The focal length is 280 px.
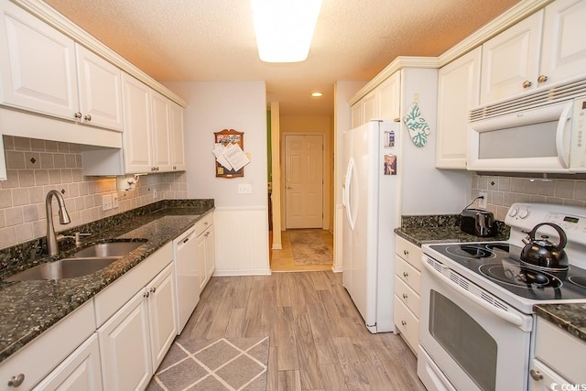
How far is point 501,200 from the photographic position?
2.05 metres

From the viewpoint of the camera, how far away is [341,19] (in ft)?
6.66

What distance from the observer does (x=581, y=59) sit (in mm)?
1216

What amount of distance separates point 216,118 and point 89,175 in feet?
5.68

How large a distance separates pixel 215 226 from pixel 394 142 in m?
2.39

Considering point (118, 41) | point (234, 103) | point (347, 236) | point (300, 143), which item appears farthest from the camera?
point (300, 143)

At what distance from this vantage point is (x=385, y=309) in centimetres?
235

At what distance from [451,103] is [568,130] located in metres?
0.97

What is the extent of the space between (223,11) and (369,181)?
159 centimetres

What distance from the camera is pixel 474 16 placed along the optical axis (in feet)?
6.63

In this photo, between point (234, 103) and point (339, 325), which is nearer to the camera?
point (339, 325)

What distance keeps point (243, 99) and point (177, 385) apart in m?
2.94

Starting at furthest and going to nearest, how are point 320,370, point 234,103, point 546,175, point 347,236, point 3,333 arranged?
point 234,103 → point 347,236 → point 320,370 → point 546,175 → point 3,333

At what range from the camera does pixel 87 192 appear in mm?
2129

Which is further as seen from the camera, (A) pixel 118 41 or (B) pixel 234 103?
(B) pixel 234 103

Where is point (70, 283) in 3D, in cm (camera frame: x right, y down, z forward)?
(-97, 38, 123)

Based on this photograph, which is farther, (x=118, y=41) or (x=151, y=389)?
(x=118, y=41)

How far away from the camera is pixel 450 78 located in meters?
2.09

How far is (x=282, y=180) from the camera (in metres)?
6.01

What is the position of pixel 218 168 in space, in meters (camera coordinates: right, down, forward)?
(-0.93, -0.34, 3.55)

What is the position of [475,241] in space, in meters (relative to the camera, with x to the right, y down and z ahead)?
(1.19, 0.30, 1.85)

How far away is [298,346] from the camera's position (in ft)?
7.25

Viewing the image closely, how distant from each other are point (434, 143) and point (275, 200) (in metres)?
2.65
